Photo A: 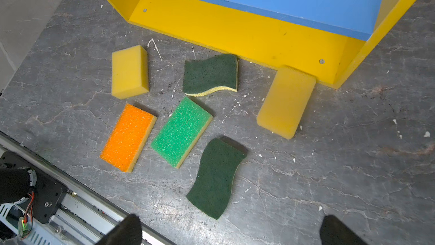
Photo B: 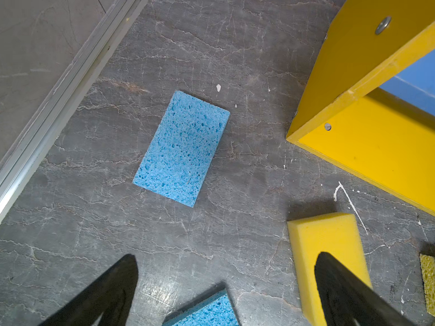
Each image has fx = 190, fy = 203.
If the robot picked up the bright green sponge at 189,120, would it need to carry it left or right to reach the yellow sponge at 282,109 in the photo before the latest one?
Right
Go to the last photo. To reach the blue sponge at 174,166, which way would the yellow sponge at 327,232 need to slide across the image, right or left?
Left
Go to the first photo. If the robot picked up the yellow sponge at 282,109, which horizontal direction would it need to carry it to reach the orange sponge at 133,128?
Left
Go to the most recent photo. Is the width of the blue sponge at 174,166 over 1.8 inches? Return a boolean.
True
